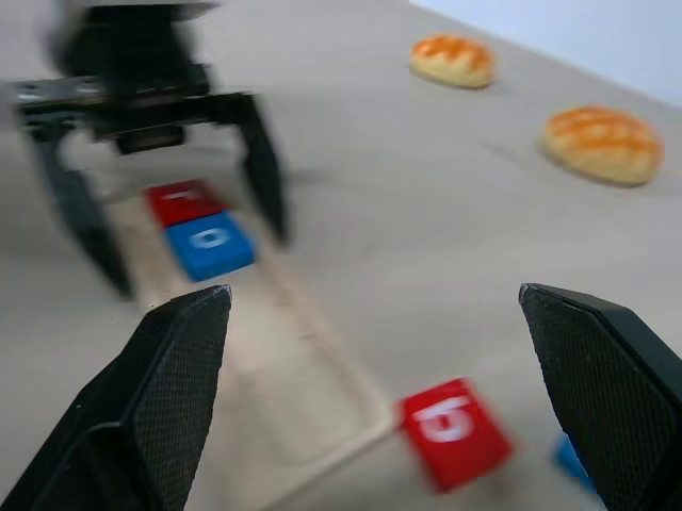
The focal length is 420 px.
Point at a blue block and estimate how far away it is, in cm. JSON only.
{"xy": [211, 247], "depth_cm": 19.1}
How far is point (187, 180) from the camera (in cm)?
23.3
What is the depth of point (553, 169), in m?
0.301
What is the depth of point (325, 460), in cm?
13.6
